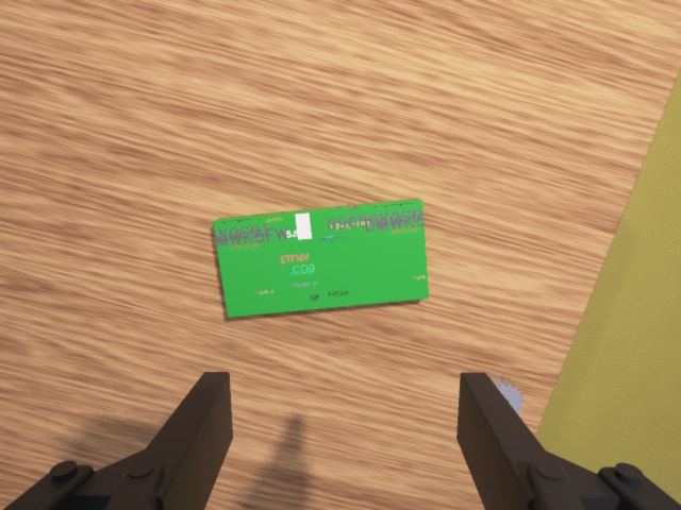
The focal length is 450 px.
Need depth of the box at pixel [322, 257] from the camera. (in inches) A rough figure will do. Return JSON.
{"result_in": 15}

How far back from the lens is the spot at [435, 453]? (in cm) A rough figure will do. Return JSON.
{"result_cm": 44}

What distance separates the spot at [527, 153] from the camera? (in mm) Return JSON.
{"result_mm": 377}

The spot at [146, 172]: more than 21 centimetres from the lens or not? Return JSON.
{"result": true}

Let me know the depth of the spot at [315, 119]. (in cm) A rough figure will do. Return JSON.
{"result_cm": 37}

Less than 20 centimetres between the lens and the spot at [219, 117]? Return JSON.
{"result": false}

